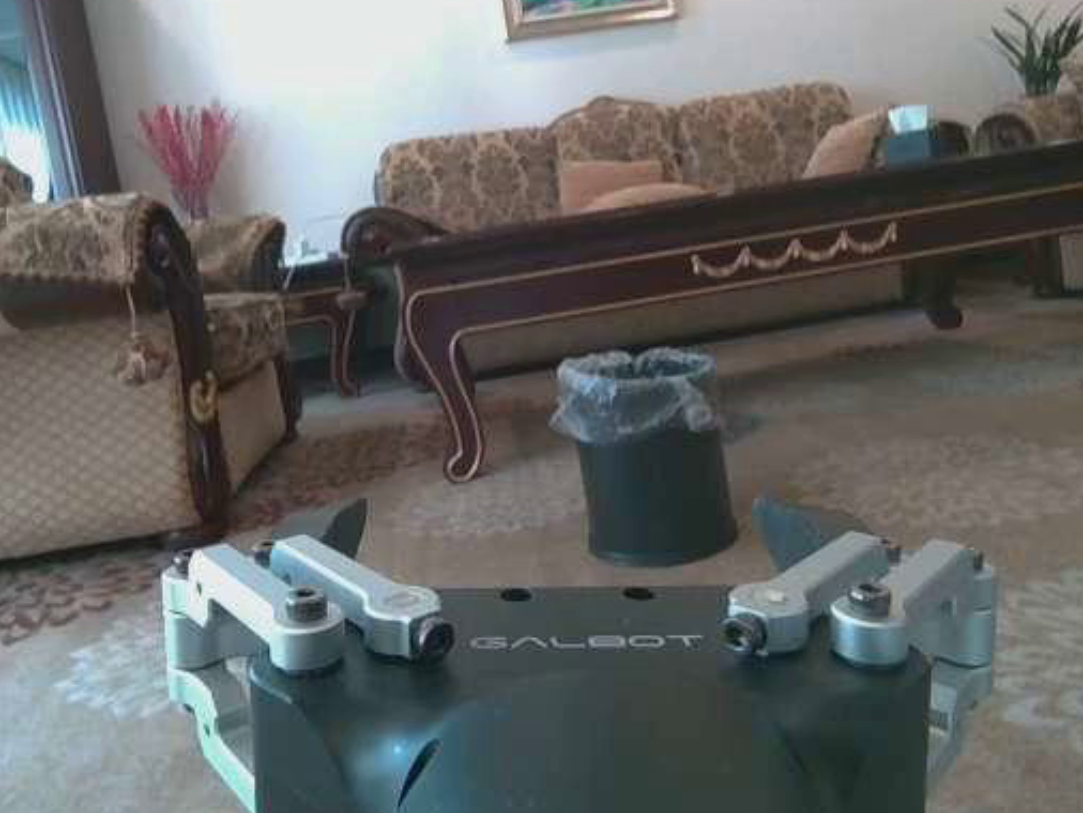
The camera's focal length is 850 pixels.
**Any idea how wide the trash bin is?**
20.3 cm

